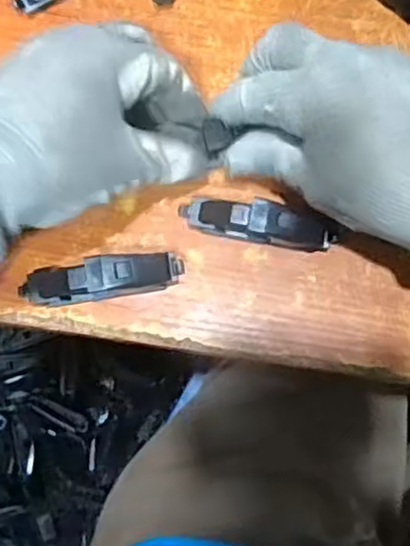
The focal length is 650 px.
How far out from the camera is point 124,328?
0.343 meters

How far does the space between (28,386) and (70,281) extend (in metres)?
0.506

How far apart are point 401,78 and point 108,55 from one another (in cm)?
12.9

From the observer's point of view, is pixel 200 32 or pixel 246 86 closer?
pixel 246 86

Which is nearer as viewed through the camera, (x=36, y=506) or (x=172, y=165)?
(x=172, y=165)

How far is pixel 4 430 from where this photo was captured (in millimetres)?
776

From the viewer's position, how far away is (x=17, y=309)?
1.137 ft

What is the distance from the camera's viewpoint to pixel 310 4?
0.372 meters

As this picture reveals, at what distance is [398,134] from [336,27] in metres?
0.129

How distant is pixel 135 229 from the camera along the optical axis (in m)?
0.353

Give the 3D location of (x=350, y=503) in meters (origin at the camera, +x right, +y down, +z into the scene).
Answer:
(0.093, 0.146, 0.417)

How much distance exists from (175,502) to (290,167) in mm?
224

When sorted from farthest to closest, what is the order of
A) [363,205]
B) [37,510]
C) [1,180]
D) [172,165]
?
[37,510] → [172,165] → [363,205] → [1,180]

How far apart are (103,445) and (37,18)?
532 mm

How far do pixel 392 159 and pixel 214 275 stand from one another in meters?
0.117

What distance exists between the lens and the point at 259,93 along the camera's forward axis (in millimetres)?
302

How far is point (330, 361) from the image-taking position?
330 millimetres

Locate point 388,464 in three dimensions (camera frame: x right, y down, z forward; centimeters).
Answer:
(13.6, 14.0, 47.7)

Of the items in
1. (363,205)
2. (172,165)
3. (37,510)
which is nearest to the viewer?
(363,205)

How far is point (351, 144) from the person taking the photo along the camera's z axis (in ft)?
0.906

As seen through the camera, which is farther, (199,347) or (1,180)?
(199,347)

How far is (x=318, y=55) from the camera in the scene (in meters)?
0.289

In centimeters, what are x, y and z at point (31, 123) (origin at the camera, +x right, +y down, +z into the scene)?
(-6.7, -5.9, 25.7)
